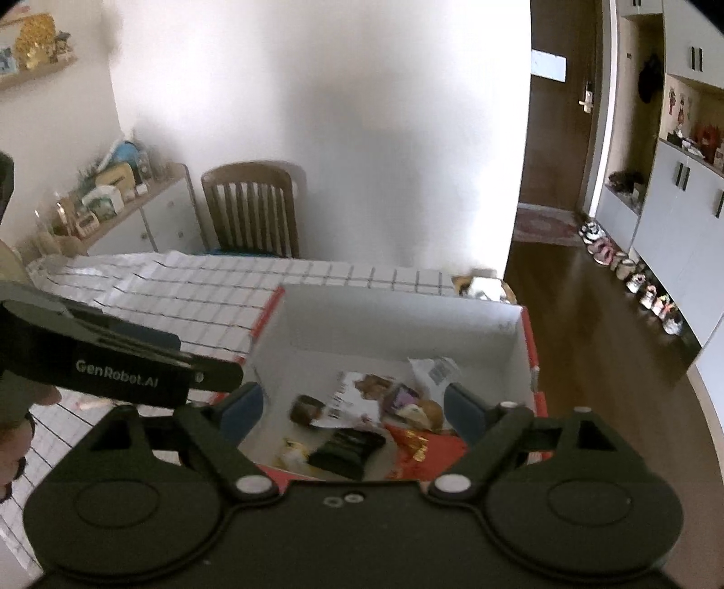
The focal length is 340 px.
200 millimeters: is the point at (194, 451) farther than that from the camera?
Options: Yes | No
Answer: No
Give me the range from the camera to the point at (590, 297).
Options: 889 millimeters | 2975 millimeters | 1626 millimeters
Answer: 1626 millimeters
Who's farther from the camera here, the point at (344, 94) or the point at (311, 402)?
Options: the point at (344, 94) | the point at (311, 402)
Answer: the point at (344, 94)
Can you see whether the point at (364, 193) or the point at (312, 352) is farther from the camera?
Options: the point at (364, 193) | the point at (312, 352)
Answer: the point at (364, 193)
Compute the norm of the vector from the point at (590, 297) to the point at (194, 451).
Options: 482 millimeters | 1008 millimeters | 2107 millimeters
Answer: 2107 millimeters
